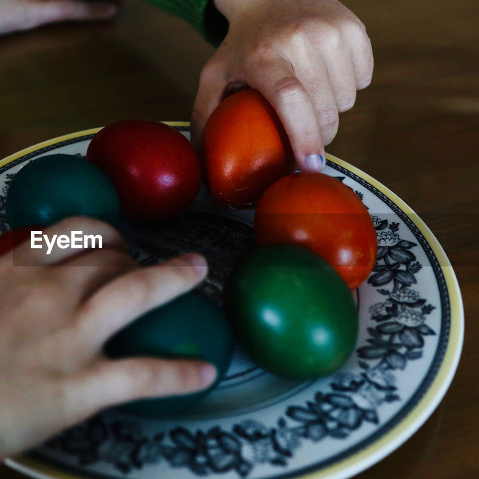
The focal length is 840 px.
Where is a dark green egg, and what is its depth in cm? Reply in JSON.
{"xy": [291, 311], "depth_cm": 30.8}
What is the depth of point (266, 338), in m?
0.312
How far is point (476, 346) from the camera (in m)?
0.345
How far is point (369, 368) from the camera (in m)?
0.319
